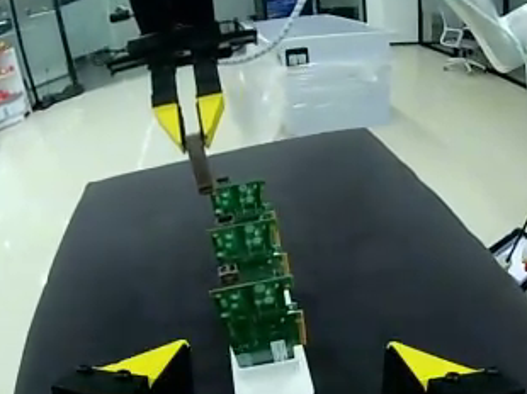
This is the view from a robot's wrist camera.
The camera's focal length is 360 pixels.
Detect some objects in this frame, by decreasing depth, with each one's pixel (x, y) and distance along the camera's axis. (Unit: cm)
- office chair: [451, 38], 436.1 cm
- white storage box: [330, 72], 240.1 cm

